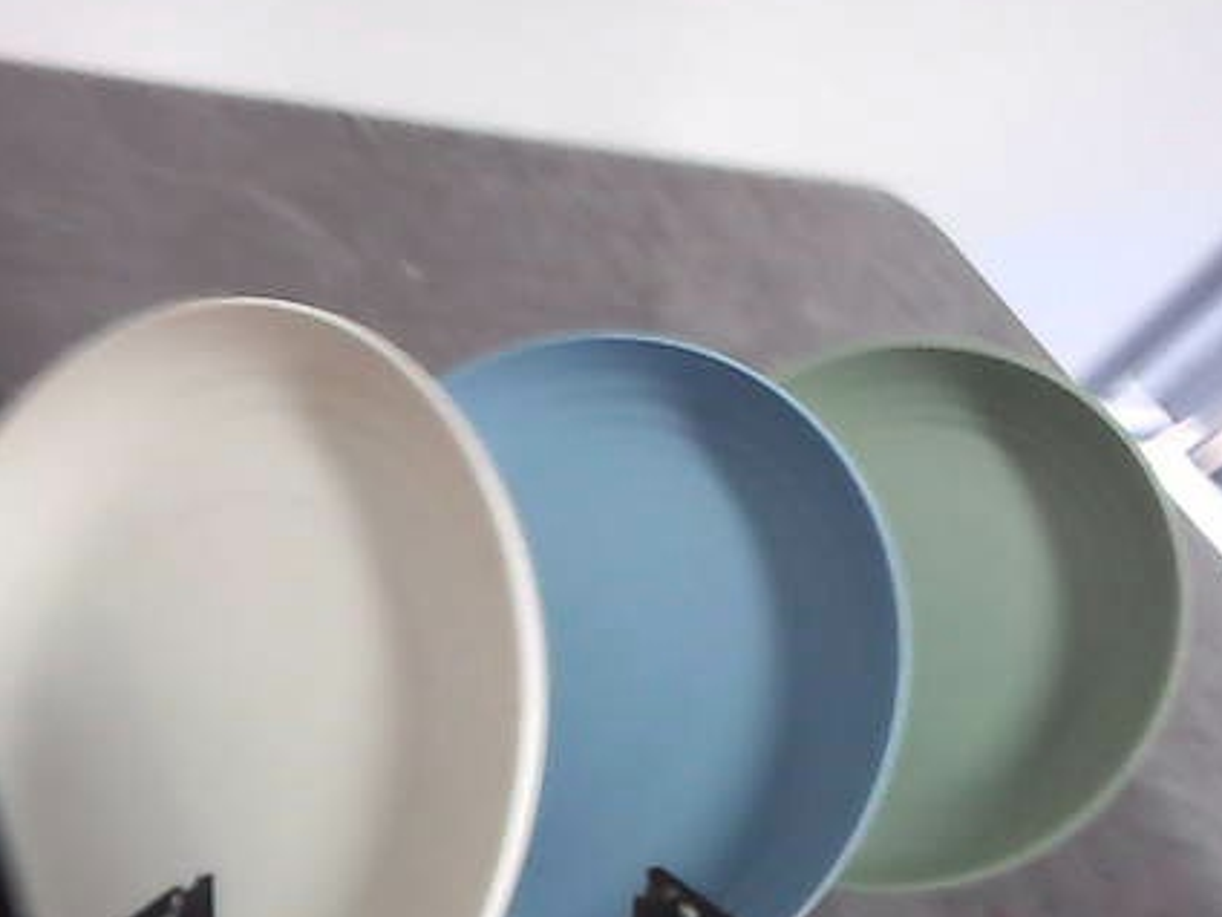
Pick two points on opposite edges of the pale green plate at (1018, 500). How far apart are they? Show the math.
Physical span ≈ 17.9 cm
Edges: (968, 348), (1027, 858)
Span in pixels = √((1027 - 968)² + (858 - 348)²) = 513 px
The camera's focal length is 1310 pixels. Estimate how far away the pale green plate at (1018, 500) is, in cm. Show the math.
Distance from the camera = focal length · physical span / span in pixels = 1310 · 17.9 / 513 = 45.7 cm
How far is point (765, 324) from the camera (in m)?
0.801
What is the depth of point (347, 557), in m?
0.307
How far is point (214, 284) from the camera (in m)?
0.586
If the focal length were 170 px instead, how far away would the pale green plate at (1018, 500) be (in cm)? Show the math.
Distance from the camera = focal length · physical span / span in pixels = 170 · 17.9 / 513 = 5.9 cm
